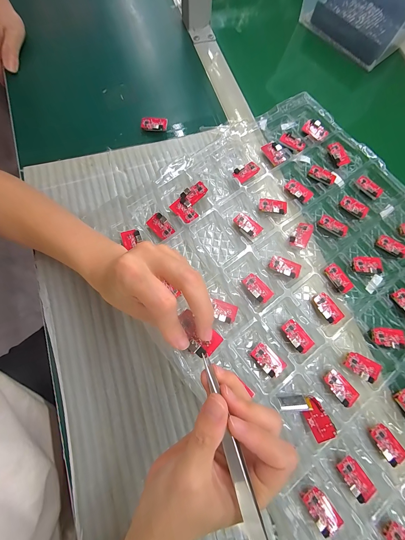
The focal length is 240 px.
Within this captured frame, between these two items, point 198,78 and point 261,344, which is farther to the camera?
point 198,78

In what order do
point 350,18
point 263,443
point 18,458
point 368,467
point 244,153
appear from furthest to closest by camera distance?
point 350,18
point 244,153
point 368,467
point 18,458
point 263,443

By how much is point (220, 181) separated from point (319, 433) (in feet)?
0.99

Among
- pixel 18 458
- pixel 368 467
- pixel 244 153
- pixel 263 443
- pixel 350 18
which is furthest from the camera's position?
pixel 350 18

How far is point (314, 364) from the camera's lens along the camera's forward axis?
25.9 centimetres

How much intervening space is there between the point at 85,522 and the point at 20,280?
106.2 centimetres

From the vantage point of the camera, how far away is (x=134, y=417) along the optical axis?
244 mm

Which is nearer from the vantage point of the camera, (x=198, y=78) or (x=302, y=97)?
(x=302, y=97)

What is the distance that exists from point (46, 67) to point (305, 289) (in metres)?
0.54

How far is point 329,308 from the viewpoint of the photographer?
0.884ft

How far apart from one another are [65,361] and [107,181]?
226 millimetres

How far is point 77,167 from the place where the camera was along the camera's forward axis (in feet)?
1.04

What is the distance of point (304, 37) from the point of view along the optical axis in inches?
17.77

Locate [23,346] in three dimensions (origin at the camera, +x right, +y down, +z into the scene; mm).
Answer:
(-339, 145, 450)

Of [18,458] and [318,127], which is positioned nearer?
[18,458]

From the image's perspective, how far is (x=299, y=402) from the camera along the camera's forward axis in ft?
0.79

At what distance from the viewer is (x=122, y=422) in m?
0.24

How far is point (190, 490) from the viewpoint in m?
0.14

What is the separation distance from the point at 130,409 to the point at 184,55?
0.58 m

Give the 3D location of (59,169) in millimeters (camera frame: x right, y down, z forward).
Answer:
(-192, -135, 319)

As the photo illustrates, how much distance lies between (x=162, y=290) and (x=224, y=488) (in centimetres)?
12.6

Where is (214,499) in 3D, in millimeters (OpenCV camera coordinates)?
(7, 137, 142)

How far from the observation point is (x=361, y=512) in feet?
0.71
